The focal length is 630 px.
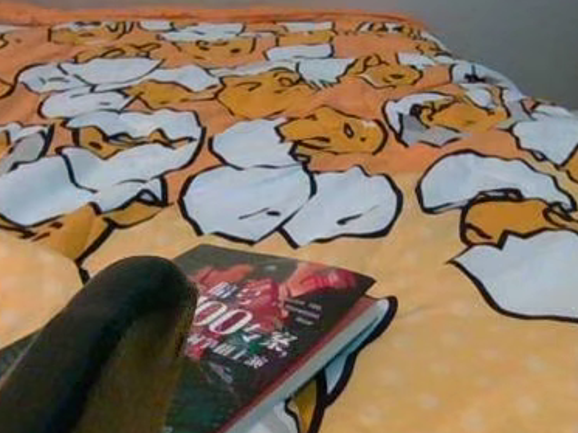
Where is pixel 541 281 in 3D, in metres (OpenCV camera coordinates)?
(0.160, 0.042, 0.384)

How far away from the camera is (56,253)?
407 mm

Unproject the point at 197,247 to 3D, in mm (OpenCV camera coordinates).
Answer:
(-60, 21, 421)

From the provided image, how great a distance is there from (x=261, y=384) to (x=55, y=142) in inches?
16.06

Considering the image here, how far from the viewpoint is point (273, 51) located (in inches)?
36.92

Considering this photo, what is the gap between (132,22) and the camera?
107.2 centimetres

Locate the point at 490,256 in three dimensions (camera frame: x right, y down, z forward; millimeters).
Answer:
(136, 27, 412)

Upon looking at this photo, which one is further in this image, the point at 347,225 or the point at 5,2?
the point at 5,2

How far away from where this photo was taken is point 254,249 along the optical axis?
43.6cm

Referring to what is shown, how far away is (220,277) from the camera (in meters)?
0.38

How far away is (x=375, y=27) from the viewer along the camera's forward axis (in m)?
1.08

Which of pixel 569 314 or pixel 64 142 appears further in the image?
pixel 64 142

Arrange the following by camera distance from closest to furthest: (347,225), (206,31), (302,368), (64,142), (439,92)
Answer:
1. (302,368)
2. (347,225)
3. (64,142)
4. (439,92)
5. (206,31)

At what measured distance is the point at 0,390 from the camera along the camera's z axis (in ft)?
0.22

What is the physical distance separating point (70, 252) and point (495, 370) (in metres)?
0.28

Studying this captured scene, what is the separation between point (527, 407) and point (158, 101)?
0.56 metres

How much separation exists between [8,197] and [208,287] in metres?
0.22

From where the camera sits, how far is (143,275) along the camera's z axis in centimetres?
9.1

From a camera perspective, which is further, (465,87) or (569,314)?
(465,87)

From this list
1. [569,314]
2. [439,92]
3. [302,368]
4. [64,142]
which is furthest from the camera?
[439,92]

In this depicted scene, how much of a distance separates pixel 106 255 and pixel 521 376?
275 mm

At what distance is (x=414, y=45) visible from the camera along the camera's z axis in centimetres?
97.9

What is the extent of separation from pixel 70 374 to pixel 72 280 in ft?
1.09
